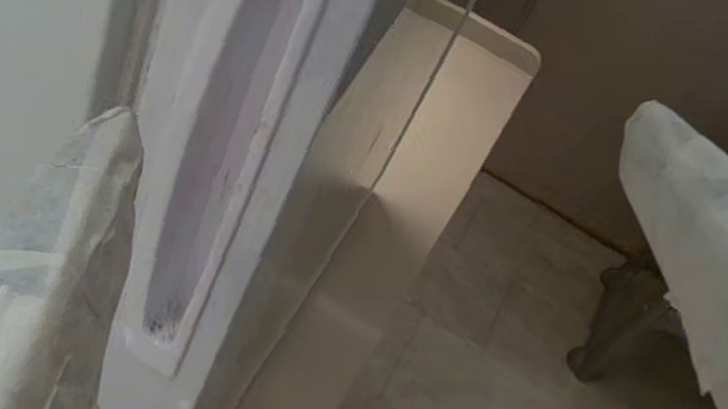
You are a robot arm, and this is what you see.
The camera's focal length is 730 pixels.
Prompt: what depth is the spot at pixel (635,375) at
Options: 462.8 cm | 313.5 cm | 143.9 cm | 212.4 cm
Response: 212.4 cm

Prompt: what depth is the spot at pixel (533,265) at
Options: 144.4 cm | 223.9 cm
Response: 223.9 cm

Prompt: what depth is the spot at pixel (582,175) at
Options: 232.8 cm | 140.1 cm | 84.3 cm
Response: 232.8 cm

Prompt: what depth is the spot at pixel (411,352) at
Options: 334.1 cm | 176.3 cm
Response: 176.3 cm

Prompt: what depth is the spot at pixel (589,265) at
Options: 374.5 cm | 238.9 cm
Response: 238.9 cm

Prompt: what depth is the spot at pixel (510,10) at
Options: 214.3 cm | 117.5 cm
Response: 214.3 cm

